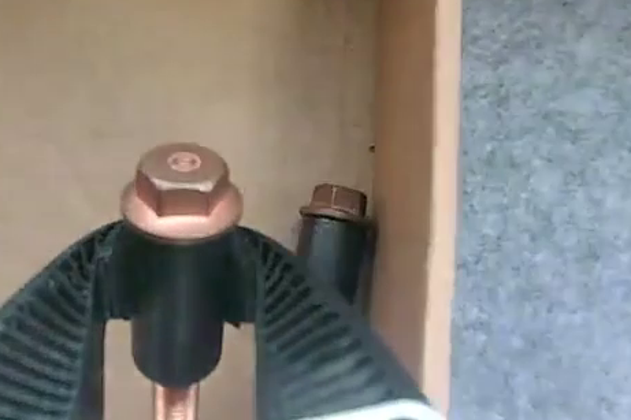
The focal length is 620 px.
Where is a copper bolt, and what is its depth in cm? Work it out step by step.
Pixel: (333, 200)
Edge pixels: (311, 199), (365, 205)
Apparent size = sqrt((365 - 311)^2 + (205 - 199)^2) = 54 px
True size: about 1.5 cm
Depth = focal length * true size / apparent size = 620 * 1.5 / 54 = 17.2 cm
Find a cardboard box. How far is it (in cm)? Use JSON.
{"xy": [17, 29], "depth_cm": 20.7}
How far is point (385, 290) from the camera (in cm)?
14.6
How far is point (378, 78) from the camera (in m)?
0.188
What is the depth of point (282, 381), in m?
0.086
